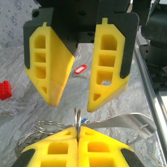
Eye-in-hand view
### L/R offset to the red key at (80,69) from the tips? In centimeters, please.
1.1 right

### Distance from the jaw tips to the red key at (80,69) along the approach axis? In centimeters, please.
33.3

